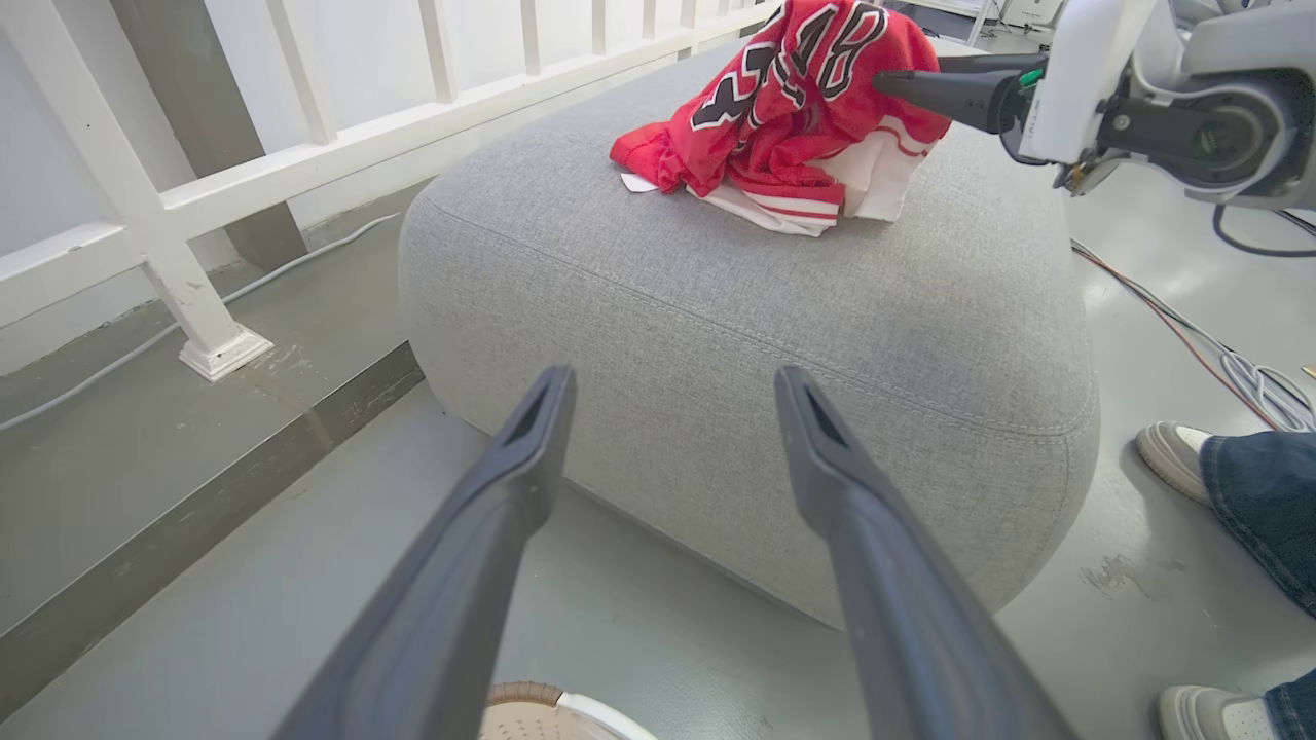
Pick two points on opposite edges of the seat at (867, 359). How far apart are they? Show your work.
True size ≈ 49.7 cm
Opposite edges: (493, 144), (1090, 487)
Size in the image = sqrt((1090 - 493)^2 + (487 - 144)^2) = 689 px
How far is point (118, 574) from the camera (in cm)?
41.1
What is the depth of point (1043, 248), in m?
0.373
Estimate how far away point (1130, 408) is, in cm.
77.5
